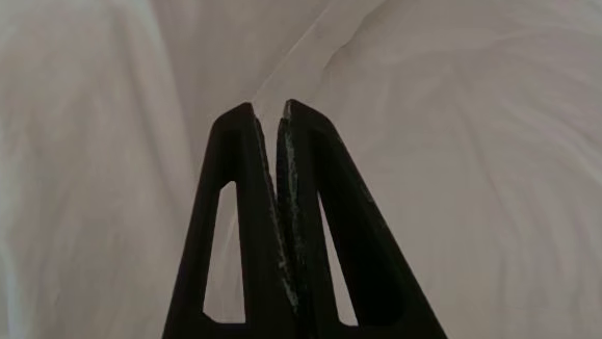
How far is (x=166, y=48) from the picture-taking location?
1.077 feet

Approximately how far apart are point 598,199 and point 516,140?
0.239 feet

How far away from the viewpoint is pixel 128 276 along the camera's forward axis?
0.276 meters

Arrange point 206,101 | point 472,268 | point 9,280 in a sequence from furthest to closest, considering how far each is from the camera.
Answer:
point 472,268, point 206,101, point 9,280

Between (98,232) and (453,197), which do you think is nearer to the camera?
(98,232)

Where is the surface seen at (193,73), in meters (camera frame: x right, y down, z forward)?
(-0.057, -0.050, 0.345)

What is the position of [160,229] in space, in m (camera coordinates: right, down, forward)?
(-0.063, 0.027, 0.294)

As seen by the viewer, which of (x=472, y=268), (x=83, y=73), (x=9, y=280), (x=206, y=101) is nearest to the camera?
(x=9, y=280)

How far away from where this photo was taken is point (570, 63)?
2.056ft

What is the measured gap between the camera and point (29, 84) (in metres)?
0.274

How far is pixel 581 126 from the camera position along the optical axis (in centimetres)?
56.5

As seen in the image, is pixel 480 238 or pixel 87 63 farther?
pixel 480 238

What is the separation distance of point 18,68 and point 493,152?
373 millimetres

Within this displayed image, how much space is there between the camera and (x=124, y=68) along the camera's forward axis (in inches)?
12.18

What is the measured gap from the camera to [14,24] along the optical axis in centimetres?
28.9

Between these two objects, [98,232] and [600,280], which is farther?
[600,280]

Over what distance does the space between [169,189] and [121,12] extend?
0.302ft

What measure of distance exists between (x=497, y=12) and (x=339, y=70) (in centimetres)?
19.3

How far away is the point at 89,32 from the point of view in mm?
306

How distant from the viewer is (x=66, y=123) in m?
0.276

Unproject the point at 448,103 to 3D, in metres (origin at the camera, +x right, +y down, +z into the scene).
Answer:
(0.120, -0.055, 0.575)

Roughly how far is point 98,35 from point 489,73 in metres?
0.398

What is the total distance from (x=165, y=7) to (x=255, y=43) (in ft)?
0.275
